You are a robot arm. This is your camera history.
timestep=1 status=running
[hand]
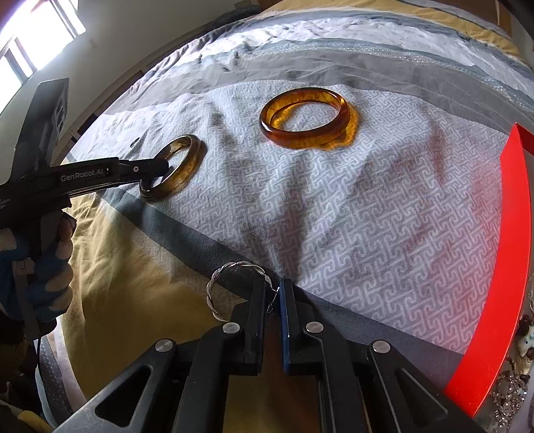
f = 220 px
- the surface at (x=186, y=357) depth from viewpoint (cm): 6.2
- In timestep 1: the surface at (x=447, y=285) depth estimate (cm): 7.5
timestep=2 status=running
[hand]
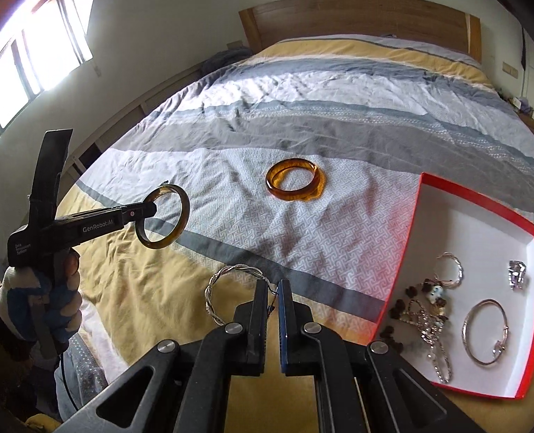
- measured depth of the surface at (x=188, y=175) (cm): 37.8
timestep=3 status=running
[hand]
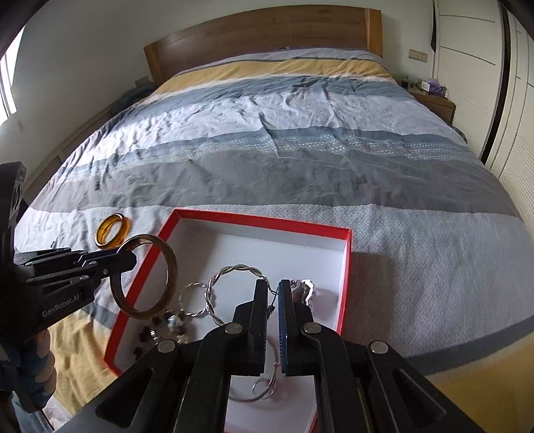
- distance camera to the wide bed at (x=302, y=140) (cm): 40.3
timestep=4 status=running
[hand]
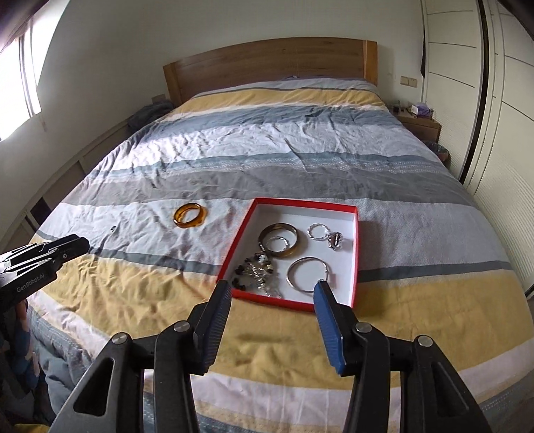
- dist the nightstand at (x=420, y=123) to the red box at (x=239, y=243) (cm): 168.1
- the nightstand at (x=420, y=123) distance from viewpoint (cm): 123.7
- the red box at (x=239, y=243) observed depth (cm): 37.9
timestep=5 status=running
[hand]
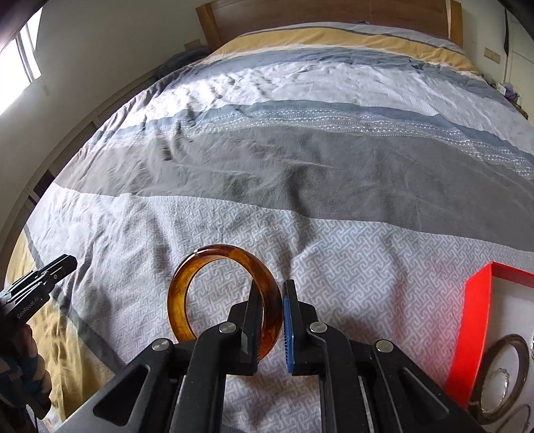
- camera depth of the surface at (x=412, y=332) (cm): 10.4
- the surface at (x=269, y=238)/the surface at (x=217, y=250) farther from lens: surface at (x=269, y=238)
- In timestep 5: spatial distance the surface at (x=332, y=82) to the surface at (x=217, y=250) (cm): 45.1
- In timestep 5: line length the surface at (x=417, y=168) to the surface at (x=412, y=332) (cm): 16.7
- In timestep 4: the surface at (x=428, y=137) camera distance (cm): 127.2
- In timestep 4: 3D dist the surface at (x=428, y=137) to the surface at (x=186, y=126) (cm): 176.1
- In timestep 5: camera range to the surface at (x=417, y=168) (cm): 18.7
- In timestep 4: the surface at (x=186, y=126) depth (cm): 116.0
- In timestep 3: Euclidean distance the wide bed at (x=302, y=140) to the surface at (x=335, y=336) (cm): 39.0
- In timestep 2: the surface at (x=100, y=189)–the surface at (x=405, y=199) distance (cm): 69.4
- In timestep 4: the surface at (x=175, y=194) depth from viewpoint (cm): 56.3
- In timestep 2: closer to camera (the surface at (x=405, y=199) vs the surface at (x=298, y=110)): surface at (x=405, y=199)
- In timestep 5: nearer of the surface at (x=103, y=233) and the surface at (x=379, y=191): surface at (x=379, y=191)
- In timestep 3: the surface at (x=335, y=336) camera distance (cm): 6.8
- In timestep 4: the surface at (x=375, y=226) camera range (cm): 38.2
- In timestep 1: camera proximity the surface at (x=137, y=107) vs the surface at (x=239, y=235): surface at (x=239, y=235)
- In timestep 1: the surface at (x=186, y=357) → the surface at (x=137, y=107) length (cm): 56.2
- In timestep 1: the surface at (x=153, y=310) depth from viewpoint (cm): 11.7
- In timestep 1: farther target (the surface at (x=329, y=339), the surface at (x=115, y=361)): surface at (x=115, y=361)
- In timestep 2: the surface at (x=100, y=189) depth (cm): 48.0
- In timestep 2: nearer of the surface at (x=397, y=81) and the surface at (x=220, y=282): surface at (x=220, y=282)
